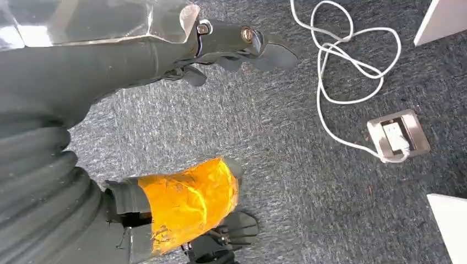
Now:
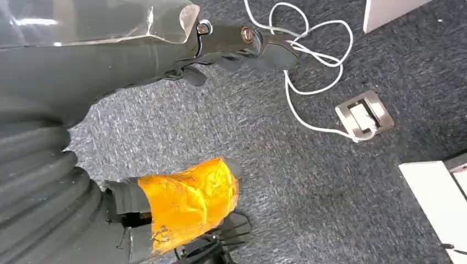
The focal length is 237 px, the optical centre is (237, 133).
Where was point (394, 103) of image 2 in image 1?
[434, 127]
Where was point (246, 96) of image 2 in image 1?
[274, 96]
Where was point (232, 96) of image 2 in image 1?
[259, 94]
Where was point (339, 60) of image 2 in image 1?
[381, 72]
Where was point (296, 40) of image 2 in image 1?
[336, 44]
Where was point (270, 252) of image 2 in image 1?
[274, 258]
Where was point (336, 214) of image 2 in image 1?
[349, 233]
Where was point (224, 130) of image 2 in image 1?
[246, 128]
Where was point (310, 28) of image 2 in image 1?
[354, 32]
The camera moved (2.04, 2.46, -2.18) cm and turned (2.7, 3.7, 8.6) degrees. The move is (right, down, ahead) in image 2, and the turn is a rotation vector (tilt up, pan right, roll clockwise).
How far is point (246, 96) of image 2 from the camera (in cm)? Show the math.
Same point in image 1: (274, 96)
Lens distortion: small
Corrected for the turn = (274, 96) rotated by (-2.7, -3.7, -8.6) degrees = (253, 104)
Shift in y = 104 − 96 = 8 px, too small to triangulate
Depth by eye ≈ 69.9 cm
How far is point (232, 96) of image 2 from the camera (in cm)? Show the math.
Same point in image 1: (259, 94)
Lens distortion: small
Corrected for the turn = (259, 94) rotated by (-2.7, -3.7, -8.6) degrees = (238, 104)
Shift in y = 104 − 96 = 8 px, too small to triangulate
Depth by eye ≈ 70.7 cm
